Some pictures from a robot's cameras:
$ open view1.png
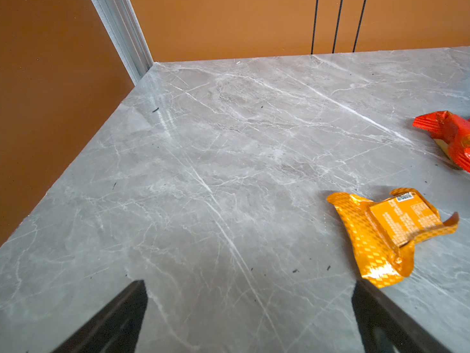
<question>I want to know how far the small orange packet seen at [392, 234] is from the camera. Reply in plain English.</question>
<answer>The depth of the small orange packet seen at [392, 234] is 147 mm.</answer>
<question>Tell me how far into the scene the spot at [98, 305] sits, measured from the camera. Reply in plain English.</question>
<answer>In camera coordinates, the spot at [98, 305] has a depth of 171 mm.</answer>
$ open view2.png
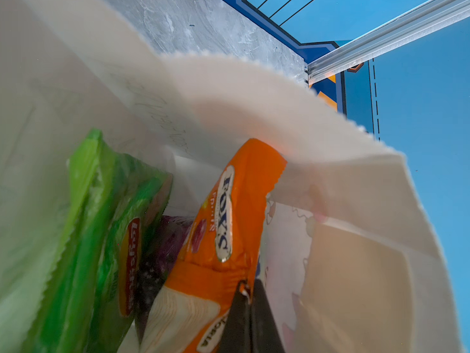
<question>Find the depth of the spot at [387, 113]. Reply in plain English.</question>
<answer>The spot at [387, 113] is at a depth of 494 mm.</answer>
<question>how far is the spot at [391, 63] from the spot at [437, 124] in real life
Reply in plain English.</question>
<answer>Measured in 3D, the distance from the spot at [437, 124] to the spot at [391, 63] is 174 mm.</answer>
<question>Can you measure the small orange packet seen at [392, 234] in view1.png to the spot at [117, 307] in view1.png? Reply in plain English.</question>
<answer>distance from the small orange packet seen at [392, 234] in view1.png to the spot at [117, 307] in view1.png is roughly 168 mm</answer>
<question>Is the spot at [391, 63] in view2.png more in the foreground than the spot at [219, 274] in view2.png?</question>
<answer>no</answer>
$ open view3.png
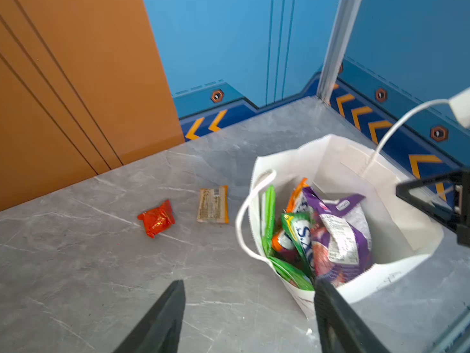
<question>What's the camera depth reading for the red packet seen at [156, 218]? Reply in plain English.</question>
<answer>The depth at the red packet seen at [156, 218] is 539 mm.</answer>
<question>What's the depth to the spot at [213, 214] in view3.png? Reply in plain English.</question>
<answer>By my estimate, the spot at [213, 214] in view3.png is 556 mm from the camera.</answer>
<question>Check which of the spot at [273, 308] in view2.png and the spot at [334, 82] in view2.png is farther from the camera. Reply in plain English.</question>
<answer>Of the spot at [273, 308] in view2.png and the spot at [334, 82] in view2.png, the more distant from the viewpoint is the spot at [334, 82] in view2.png.</answer>
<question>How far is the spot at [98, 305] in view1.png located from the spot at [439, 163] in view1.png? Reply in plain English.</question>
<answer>Between the spot at [98, 305] in view1.png and the spot at [439, 163] in view1.png, the distance is 316 mm.</answer>
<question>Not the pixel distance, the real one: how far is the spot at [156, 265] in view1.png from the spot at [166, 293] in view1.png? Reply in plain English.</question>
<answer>The Euclidean distance from the spot at [156, 265] in view1.png to the spot at [166, 293] in view1.png measures 24 mm.</answer>
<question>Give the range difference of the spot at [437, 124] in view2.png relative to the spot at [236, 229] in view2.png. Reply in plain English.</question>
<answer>The front-to-back separation from the spot at [236, 229] in view2.png back to the spot at [437, 124] in view2.png is 328 mm.</answer>
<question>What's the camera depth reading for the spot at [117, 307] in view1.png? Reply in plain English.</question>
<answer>The spot at [117, 307] in view1.png is at a depth of 80 mm.</answer>
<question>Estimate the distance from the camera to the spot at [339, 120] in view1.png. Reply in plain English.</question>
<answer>The distance between the lens and the spot at [339, 120] in view1.png is 252 mm.</answer>
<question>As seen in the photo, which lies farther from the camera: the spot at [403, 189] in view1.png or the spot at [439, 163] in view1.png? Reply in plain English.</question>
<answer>Between the spot at [439, 163] in view1.png and the spot at [403, 189] in view1.png, the one that lies farther from the camera is the spot at [439, 163] in view1.png.</answer>
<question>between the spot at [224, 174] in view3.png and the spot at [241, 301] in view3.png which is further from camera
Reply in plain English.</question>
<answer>Of the spot at [224, 174] in view3.png and the spot at [241, 301] in view3.png, the more distant from the viewpoint is the spot at [224, 174] in view3.png.</answer>
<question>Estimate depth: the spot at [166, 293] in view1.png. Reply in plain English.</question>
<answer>The spot at [166, 293] in view1.png is at a depth of 167 mm.</answer>
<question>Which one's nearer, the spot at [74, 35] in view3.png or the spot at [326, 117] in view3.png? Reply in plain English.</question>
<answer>Weighing the spot at [74, 35] in view3.png against the spot at [326, 117] in view3.png for camera distance, the nearer is the spot at [74, 35] in view3.png.</answer>
